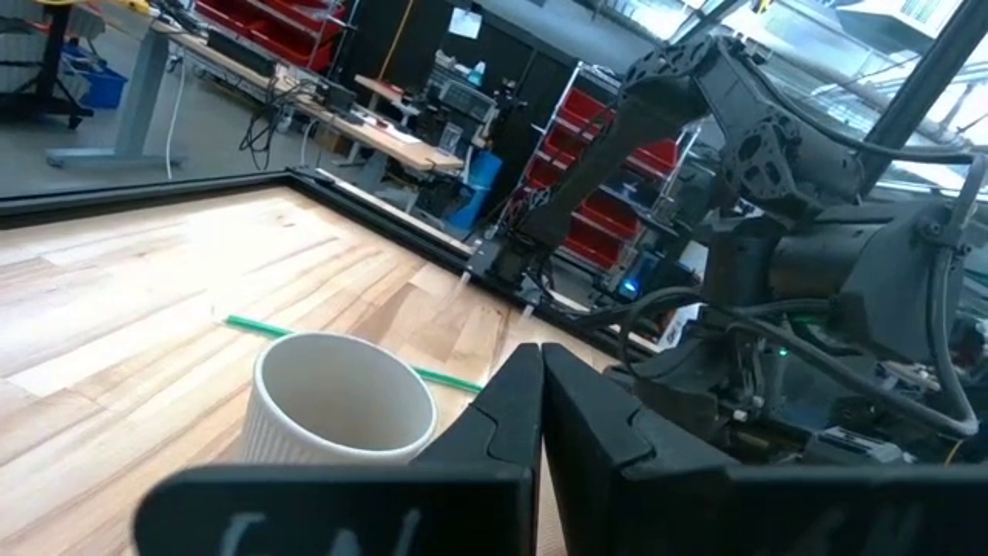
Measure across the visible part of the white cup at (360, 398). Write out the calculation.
Real size ≈ 8.3 cm
Edges: (251, 397), (433, 399)
Size in the image = √((433 - 251)² + (399 - 397)²) = 182 px
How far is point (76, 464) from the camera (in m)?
0.25
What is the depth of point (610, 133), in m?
0.57
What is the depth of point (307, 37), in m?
3.87
